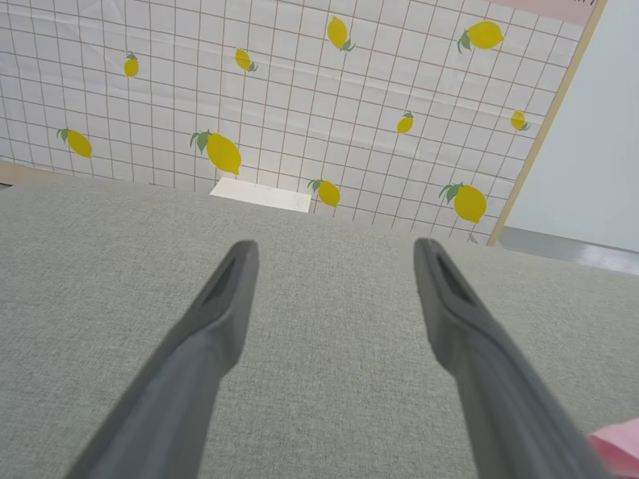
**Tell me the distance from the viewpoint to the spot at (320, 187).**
36.6 in.

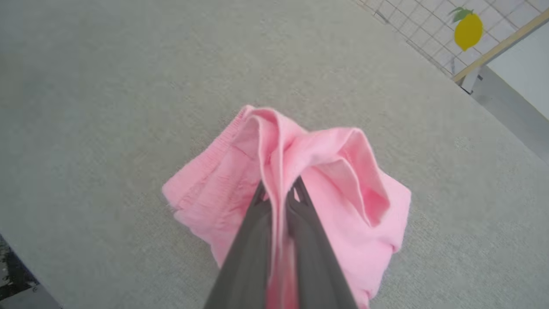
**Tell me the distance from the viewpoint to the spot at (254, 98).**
8.7 in.

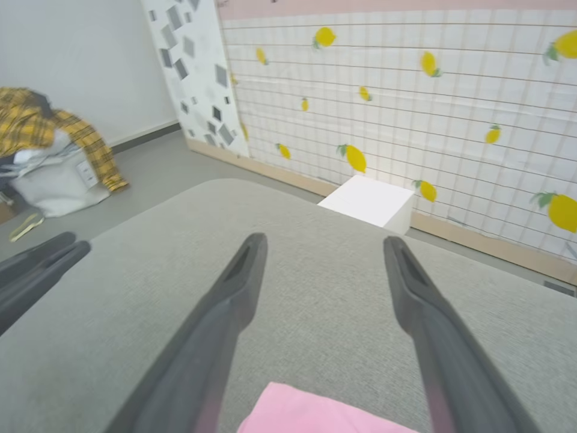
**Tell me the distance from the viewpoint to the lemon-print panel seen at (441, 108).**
28.2 in.

